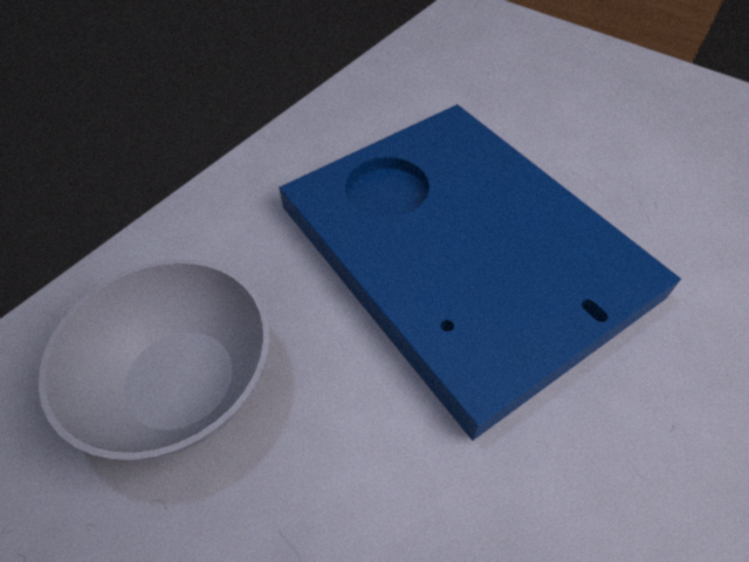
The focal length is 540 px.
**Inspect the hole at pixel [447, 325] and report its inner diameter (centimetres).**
0.7

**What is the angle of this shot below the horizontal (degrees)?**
54

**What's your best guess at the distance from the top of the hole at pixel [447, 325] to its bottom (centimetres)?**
0.9

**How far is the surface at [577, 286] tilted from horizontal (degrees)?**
0

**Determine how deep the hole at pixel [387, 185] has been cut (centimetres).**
1.0

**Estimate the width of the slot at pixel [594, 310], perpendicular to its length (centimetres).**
0.8

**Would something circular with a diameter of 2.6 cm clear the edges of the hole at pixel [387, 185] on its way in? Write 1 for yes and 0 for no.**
1

